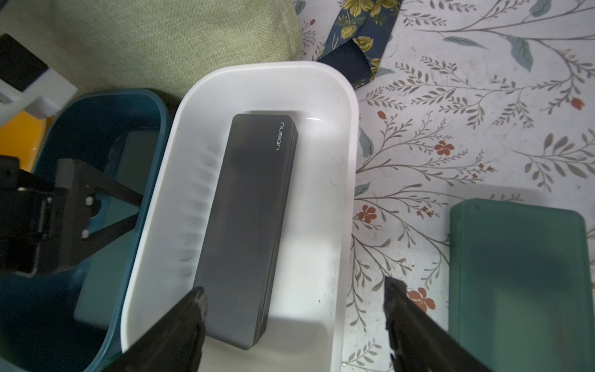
Operator: Horizontally in the image, is the pillow @ column 161, row 42 on the left or the right of the white tub @ column 350, row 129?
Robot: left
Operator: Relative to where the pillow @ column 161, row 42 is in the frame, is the white tub @ column 350, row 129 up or down?
Robot: down
